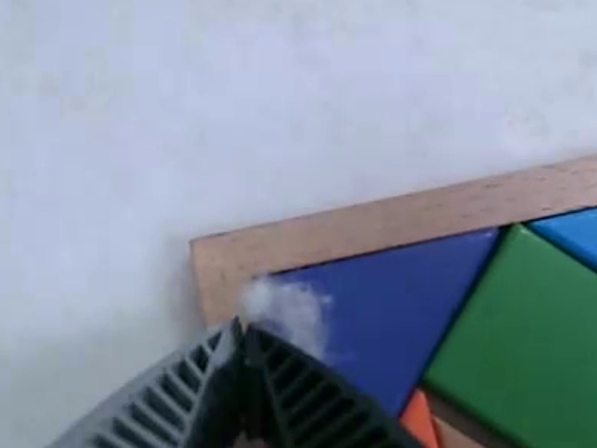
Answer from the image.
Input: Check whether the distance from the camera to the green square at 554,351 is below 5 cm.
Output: No
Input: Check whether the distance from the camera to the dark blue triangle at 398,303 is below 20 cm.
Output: Yes
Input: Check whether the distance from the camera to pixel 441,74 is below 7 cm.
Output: No
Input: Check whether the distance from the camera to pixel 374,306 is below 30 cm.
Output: Yes
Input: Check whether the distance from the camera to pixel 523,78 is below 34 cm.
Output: Yes
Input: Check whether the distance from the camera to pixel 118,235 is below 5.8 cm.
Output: No
